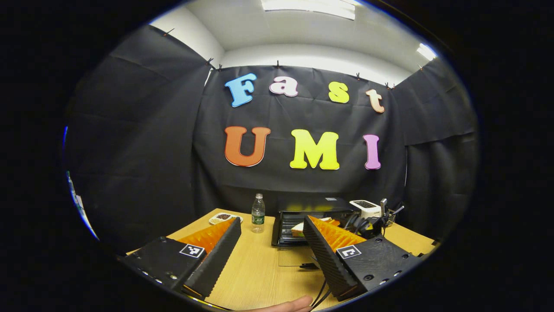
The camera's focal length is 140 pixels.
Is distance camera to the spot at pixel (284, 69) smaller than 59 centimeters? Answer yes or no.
No
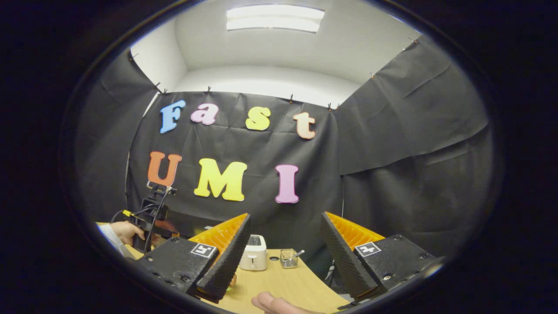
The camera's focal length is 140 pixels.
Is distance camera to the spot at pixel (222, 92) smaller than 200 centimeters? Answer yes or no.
Yes
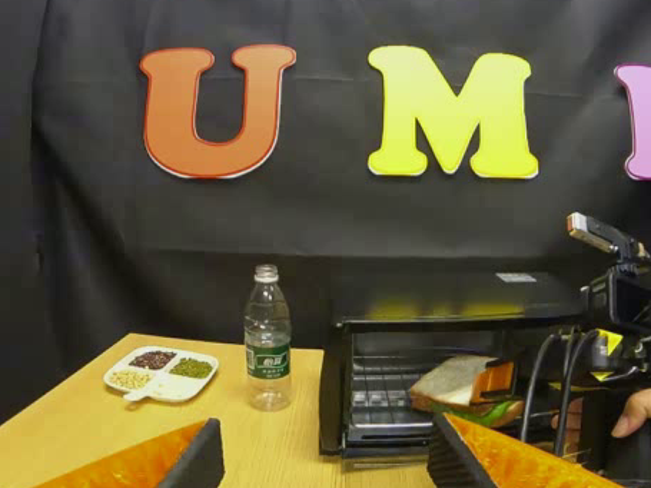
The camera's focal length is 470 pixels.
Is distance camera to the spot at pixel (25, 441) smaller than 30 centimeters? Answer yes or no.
No
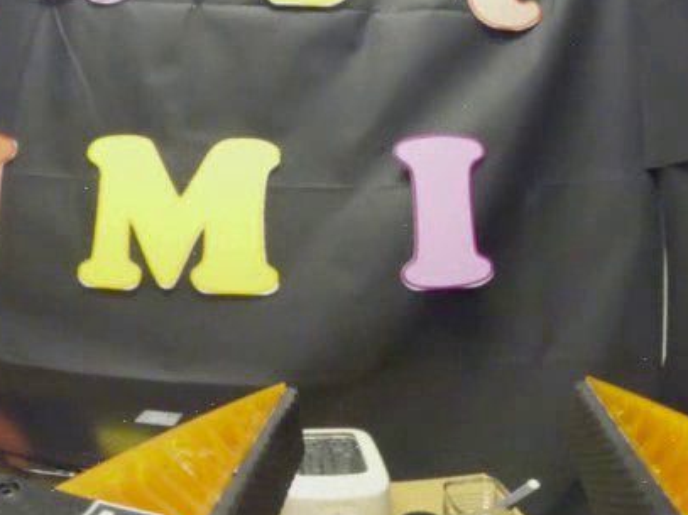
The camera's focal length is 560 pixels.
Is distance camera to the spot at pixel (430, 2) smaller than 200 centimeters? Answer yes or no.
Yes
